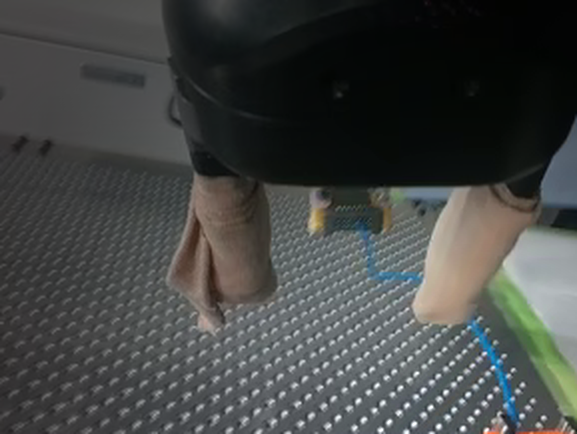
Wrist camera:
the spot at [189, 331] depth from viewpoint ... 50 cm
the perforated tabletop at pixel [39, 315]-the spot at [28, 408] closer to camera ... the spot at [28, 408]
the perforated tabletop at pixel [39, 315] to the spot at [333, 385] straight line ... 24 cm
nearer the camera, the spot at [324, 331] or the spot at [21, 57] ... the spot at [324, 331]
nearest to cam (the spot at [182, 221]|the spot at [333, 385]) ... the spot at [333, 385]
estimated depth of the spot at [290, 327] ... 53 cm
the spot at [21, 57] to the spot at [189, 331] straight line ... 87 cm
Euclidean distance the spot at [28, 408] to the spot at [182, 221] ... 31 cm
